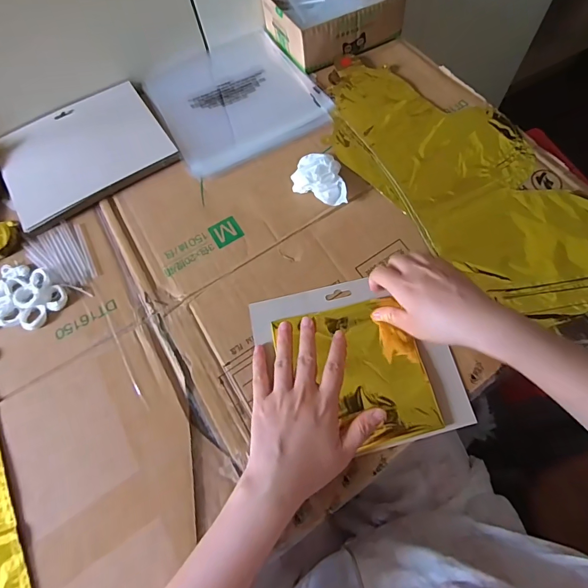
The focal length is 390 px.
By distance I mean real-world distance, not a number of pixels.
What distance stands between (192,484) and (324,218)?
0.295 m

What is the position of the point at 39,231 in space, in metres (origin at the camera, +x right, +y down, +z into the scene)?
(-0.301, -0.080, 0.489)

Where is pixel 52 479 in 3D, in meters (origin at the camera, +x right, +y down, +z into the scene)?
(-0.213, 0.160, 0.403)

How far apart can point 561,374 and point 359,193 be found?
277 millimetres

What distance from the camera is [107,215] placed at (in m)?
0.493

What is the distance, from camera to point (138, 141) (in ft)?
1.691

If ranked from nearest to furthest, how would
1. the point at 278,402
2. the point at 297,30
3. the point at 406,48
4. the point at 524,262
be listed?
the point at 278,402 < the point at 524,262 < the point at 297,30 < the point at 406,48

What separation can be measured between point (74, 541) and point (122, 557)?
0.044 meters

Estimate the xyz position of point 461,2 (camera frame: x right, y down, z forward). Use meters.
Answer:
(0.676, -1.175, 1.355)

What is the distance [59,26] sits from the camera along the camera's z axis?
0.526 meters

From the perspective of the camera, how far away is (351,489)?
0.382 metres

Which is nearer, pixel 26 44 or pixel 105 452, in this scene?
pixel 105 452

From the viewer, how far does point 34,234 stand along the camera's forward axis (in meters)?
0.487

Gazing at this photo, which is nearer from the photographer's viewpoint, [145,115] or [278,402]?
[278,402]

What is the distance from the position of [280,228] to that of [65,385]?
0.883 ft

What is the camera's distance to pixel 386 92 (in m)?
0.520

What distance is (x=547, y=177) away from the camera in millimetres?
457

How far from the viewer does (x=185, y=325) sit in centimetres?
43.5

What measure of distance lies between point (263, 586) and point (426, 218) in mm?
458

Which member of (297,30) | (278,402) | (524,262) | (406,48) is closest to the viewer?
(278,402)

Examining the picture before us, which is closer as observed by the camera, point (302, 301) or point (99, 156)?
point (302, 301)

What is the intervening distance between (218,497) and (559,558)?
296mm

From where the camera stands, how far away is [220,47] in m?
0.626
